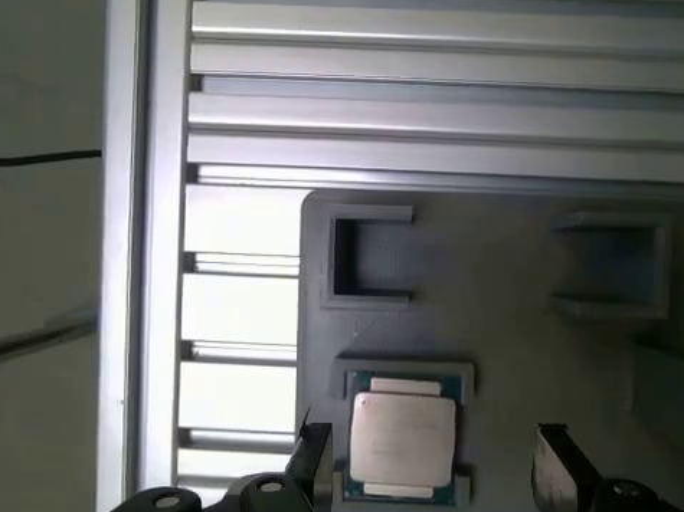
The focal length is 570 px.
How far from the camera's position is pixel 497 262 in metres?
0.24

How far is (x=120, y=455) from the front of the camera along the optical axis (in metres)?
0.26

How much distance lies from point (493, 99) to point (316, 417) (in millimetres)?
158

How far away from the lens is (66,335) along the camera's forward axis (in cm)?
113.9

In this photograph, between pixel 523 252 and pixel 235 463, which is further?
pixel 235 463

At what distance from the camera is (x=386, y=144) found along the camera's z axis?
0.25 meters

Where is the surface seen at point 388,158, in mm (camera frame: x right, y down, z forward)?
(20, -42, 249)

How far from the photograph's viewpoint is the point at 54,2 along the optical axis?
1.14 m

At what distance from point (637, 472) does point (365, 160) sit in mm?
180

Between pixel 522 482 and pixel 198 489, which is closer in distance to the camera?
pixel 522 482

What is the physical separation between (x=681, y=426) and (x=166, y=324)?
0.21m

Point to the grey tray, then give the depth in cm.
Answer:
(504, 291), 23.8 cm

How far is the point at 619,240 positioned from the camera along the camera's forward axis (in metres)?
0.23

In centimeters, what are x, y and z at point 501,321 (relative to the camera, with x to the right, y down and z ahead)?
(6.8, 2.8, 23.8)

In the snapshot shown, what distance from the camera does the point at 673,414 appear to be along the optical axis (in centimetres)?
19.4

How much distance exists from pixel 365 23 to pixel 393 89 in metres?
0.03

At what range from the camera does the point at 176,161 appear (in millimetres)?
258
